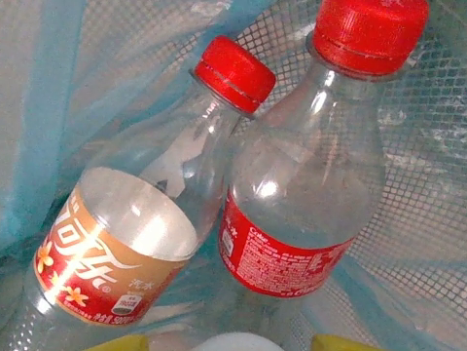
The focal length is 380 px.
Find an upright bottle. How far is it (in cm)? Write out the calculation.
Location: (305, 160)
Edges: (247, 137), (384, 172)
Size in pixels = √((384 - 247)² + (172 - 137)²) = 141 px
Real size ≈ 5.7 cm
Depth = focal length × real size / size in pixels = 380 × 5.7 / 141 = 15.4 cm
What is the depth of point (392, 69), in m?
0.113
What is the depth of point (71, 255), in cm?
15.7
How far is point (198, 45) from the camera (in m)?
0.145
